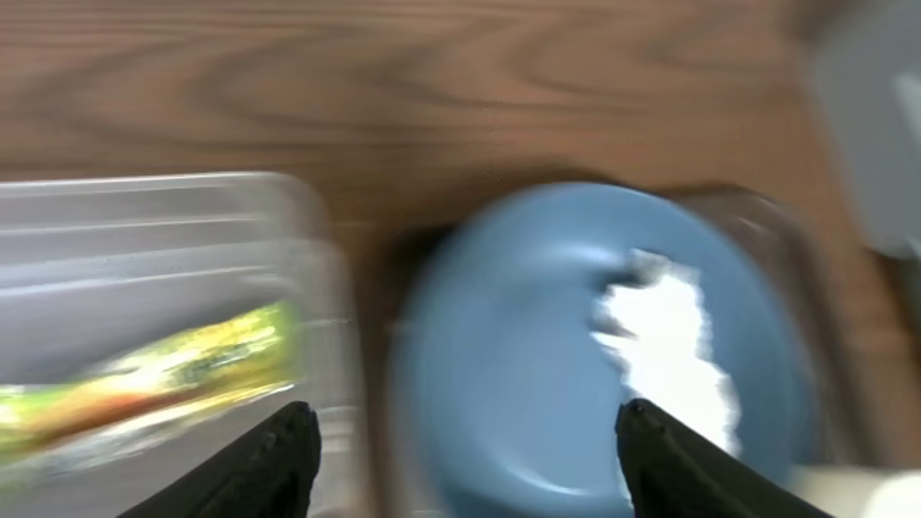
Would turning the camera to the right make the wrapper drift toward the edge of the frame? yes
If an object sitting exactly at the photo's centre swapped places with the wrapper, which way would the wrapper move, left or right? right
